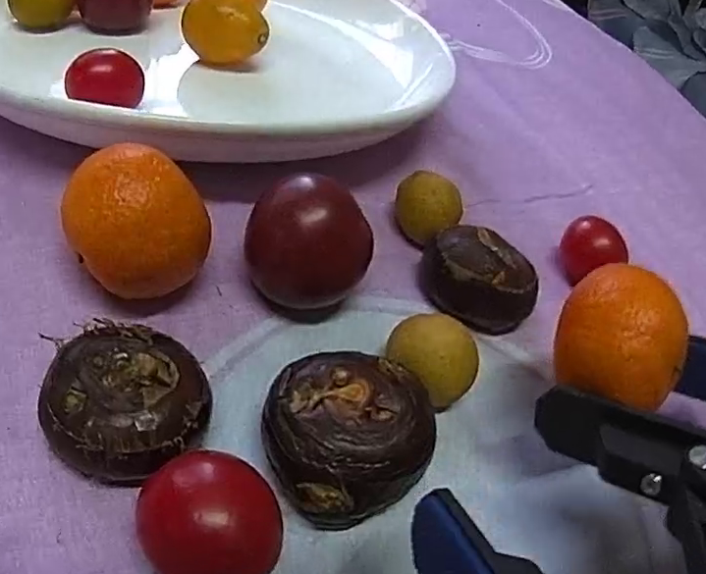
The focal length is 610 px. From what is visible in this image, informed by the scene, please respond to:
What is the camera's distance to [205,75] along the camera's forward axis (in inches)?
10.58

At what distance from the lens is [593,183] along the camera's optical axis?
307mm

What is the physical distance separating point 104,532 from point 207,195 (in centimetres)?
12.6

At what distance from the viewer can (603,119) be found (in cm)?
37.2

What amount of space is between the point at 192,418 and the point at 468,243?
0.111 m

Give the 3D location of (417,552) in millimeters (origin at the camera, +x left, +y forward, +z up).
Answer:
(-15, 114, -52)

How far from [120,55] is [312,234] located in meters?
0.112

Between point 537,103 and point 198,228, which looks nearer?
point 198,228

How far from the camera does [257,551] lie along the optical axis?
0.112 m

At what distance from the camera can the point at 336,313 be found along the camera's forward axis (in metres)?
0.190

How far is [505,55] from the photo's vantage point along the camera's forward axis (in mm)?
394

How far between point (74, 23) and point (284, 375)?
25.4cm

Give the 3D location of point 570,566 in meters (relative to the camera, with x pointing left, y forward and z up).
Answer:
(-0.066, 0.151, -0.075)

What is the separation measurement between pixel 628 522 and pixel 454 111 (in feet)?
0.738

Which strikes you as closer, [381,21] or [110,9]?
[110,9]

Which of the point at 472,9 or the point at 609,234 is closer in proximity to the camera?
the point at 609,234

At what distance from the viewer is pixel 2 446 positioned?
0.126m

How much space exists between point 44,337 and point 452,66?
217 mm

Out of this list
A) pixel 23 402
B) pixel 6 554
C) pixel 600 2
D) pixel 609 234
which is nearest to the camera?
pixel 6 554

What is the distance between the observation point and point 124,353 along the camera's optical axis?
135 millimetres

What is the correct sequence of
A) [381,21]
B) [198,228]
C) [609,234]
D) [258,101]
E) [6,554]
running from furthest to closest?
[381,21] > [258,101] > [609,234] > [198,228] > [6,554]

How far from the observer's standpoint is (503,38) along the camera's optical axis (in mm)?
419

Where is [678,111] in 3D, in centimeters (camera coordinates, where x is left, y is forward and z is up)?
(-29.0, 45.4, 15.0)
